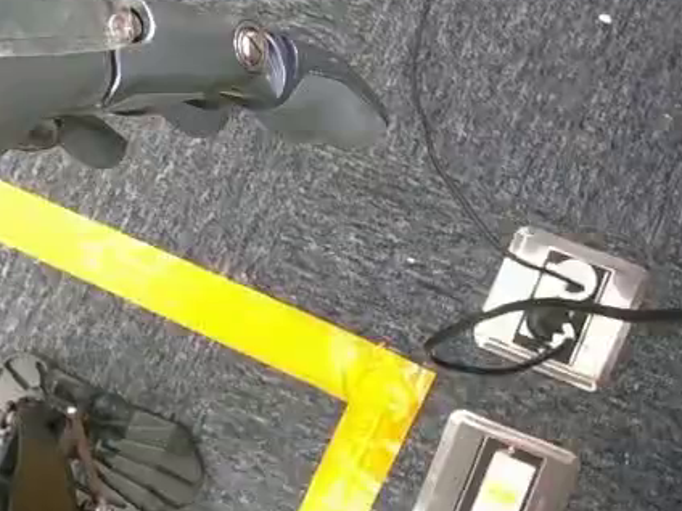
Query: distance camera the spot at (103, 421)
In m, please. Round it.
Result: 0.68 m
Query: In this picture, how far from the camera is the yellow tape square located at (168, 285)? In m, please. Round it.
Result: 0.70 m
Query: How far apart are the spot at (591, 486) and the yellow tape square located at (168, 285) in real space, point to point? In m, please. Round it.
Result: 0.46 m
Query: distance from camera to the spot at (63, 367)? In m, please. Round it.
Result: 0.69 m
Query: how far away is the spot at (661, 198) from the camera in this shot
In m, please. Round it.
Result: 0.71 m
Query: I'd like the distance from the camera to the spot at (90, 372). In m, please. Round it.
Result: 0.69 m
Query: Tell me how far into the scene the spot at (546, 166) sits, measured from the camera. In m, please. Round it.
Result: 0.72 m
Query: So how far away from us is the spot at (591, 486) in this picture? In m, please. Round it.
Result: 0.70 m
